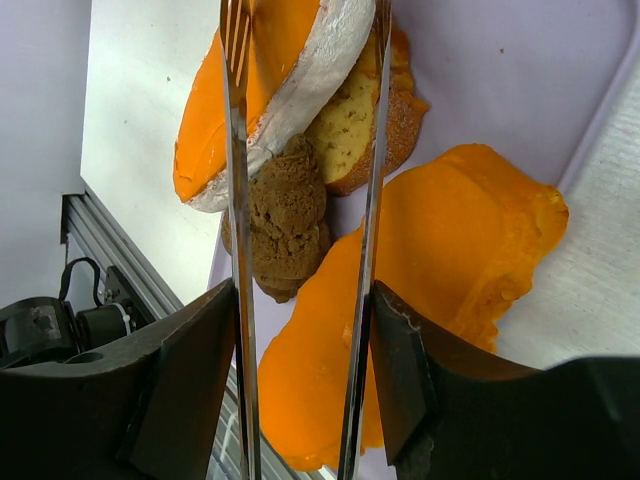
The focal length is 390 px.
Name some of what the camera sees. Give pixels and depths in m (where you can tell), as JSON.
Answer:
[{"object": "white-rimmed loaf", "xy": [250, 90]}, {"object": "tan wedge", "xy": [350, 140], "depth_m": 0.211}]

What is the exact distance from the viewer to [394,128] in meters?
0.202

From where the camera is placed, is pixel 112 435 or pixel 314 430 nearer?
pixel 112 435

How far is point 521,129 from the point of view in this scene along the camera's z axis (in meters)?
0.174

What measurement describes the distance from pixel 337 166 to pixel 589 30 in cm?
12.5

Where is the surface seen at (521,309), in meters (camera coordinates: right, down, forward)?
(0.095, 0.030, 0.184)

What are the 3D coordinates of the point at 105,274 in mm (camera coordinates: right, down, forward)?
(-317, 42, 573)

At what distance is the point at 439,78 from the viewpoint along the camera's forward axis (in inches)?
7.79

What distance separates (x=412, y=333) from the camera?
93 millimetres

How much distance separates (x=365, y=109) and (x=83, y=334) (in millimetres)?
422

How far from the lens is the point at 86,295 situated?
1.988ft

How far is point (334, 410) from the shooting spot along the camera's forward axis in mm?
205

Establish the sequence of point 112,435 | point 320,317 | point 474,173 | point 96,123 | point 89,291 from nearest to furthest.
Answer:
point 112,435 → point 474,173 → point 320,317 → point 96,123 → point 89,291

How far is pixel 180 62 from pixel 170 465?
15.07 inches

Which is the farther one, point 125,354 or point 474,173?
point 474,173

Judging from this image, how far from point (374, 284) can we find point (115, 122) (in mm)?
493

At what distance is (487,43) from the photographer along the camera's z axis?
0.180m

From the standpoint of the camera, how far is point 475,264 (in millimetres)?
146
